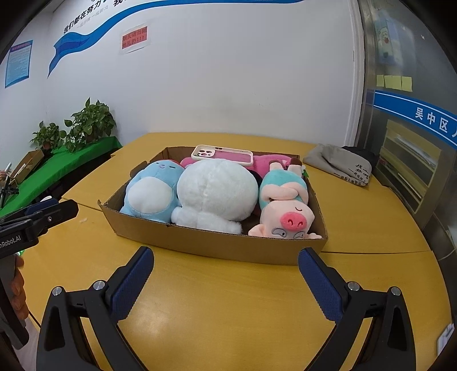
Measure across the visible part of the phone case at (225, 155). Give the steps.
Real span ≈ 15.4 cm
Edges: (192, 151), (253, 159)
Span in pixels = √((253 - 192)² + (159 - 151)²) = 62 px
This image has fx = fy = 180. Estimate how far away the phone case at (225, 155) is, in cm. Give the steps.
Depth = focal length × real span / span in pixels = 180 × 15.4 / 62 = 44.7 cm
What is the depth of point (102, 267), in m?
0.27
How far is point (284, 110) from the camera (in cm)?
86.2
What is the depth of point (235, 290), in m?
0.27
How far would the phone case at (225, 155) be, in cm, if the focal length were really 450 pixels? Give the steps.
Depth = focal length × real span / span in pixels = 450 × 15.4 / 62 = 111.8 cm
